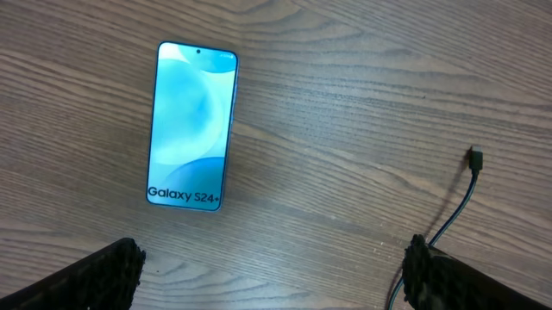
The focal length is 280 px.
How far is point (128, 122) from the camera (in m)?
0.27
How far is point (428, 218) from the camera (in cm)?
31.4
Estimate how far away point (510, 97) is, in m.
0.30
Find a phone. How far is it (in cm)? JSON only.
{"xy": [196, 73], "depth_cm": 25.9}
